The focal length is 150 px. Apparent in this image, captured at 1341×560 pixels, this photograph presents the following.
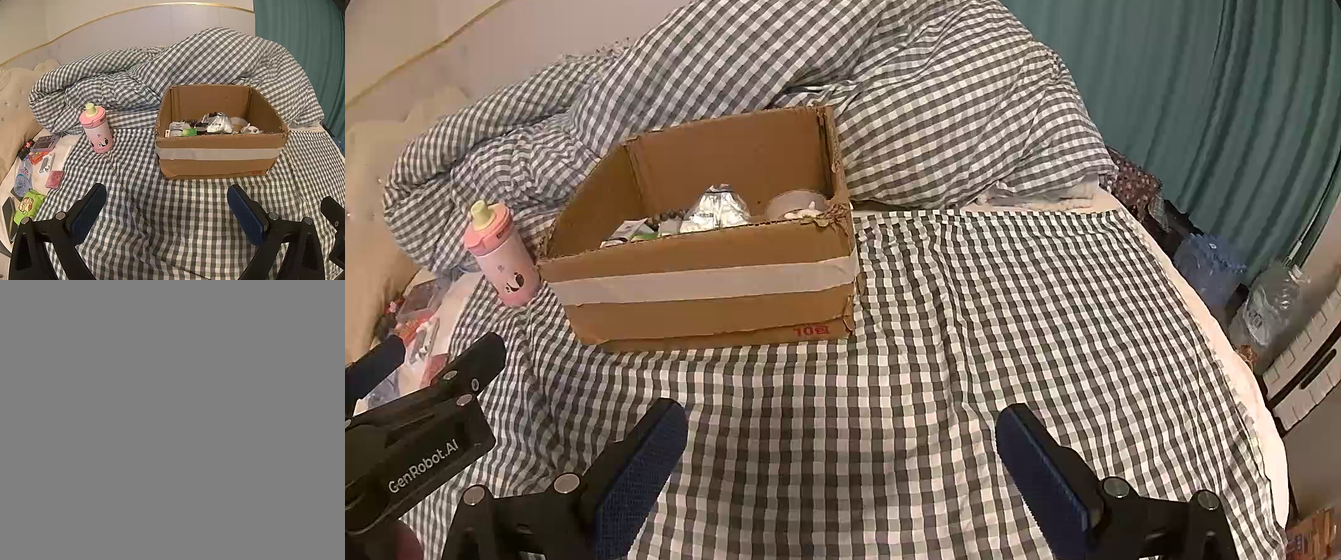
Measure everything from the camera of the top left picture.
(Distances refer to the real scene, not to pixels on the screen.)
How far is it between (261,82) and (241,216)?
1.492 feet

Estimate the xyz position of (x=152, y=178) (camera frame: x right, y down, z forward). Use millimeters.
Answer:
(-48, 94, 345)

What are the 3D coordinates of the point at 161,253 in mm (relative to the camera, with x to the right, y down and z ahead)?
(-18, 206, 207)

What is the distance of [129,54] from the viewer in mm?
504

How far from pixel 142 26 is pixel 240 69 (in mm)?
1030

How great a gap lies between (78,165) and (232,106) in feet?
1.678

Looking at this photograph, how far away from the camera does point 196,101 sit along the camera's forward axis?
42.6 centimetres

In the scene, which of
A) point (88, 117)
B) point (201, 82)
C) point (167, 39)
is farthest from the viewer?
point (167, 39)

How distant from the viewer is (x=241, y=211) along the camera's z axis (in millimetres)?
80

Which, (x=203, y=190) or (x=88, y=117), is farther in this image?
(x=88, y=117)

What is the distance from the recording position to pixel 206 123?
16.44 inches

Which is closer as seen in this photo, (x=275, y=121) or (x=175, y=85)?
(x=275, y=121)

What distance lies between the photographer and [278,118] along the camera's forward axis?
0.254 m

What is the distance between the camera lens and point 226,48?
0.352 m

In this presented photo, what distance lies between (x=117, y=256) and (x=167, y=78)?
45.1cm

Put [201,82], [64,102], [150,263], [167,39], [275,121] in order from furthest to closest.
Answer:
[167,39], [64,102], [201,82], [275,121], [150,263]

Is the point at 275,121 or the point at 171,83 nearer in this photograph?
the point at 275,121

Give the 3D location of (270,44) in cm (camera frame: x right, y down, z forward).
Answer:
(38.2, -36.7, 38.2)

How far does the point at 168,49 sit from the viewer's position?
0.372 metres

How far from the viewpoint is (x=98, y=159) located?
0.398 metres

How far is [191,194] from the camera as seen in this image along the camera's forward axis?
0.305 m

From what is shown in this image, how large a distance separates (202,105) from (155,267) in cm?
42.7

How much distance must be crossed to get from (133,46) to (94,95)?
905mm
